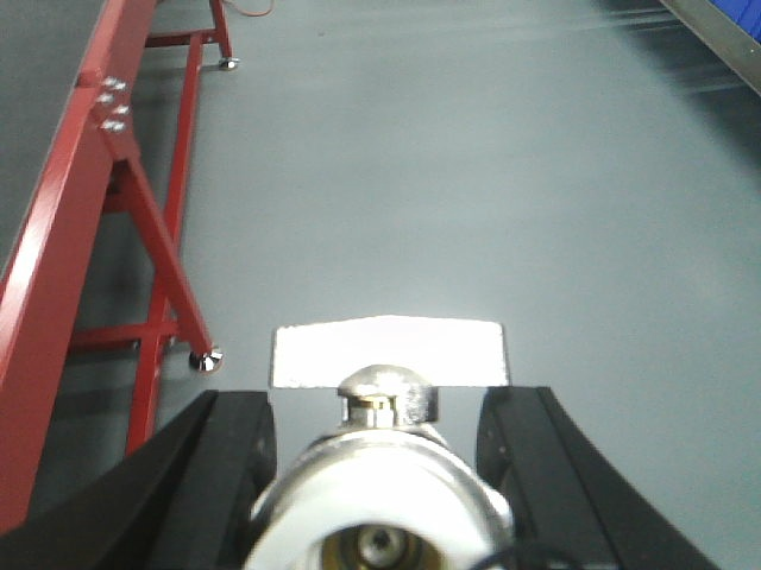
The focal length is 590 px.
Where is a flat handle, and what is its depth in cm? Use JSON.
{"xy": [391, 354], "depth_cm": 13.4}
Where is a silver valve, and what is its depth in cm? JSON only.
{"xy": [381, 492], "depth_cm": 10.0}
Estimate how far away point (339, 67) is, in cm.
224.7
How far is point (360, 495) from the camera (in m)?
0.10
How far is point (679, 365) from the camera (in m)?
1.38
